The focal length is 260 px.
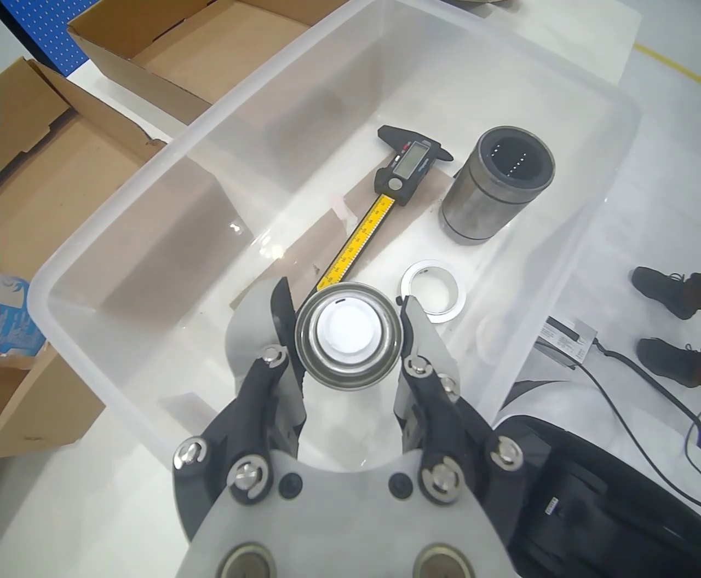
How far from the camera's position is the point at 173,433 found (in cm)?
12.6

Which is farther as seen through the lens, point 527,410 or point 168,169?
point 527,410

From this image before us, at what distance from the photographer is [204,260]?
186 millimetres

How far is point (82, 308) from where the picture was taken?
0.404 ft

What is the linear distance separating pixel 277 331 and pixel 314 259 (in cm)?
11.6

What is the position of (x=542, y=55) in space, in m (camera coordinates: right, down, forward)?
(0.125, -0.156, 0.150)

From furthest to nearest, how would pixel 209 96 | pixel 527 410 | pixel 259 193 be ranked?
pixel 527 410, pixel 209 96, pixel 259 193

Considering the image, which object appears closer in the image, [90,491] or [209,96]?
[90,491]

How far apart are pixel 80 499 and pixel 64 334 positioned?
0.155 meters

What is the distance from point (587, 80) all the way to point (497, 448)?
22.3cm

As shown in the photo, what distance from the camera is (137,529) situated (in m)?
0.162

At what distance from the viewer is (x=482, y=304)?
200 mm

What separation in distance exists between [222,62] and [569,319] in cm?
109.9

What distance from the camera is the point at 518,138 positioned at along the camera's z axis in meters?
0.158

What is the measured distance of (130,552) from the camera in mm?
158

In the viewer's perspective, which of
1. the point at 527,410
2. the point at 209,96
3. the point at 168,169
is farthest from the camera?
the point at 527,410

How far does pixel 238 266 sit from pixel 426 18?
0.741 ft

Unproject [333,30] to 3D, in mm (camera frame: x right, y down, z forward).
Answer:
(-8, -174, 159)

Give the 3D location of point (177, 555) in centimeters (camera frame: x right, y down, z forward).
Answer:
(-11.2, 16.9, 15.8)

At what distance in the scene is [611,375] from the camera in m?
0.820

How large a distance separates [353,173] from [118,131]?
0.218m

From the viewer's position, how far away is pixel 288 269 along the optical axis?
0.211 m

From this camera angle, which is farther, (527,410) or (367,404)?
(527,410)
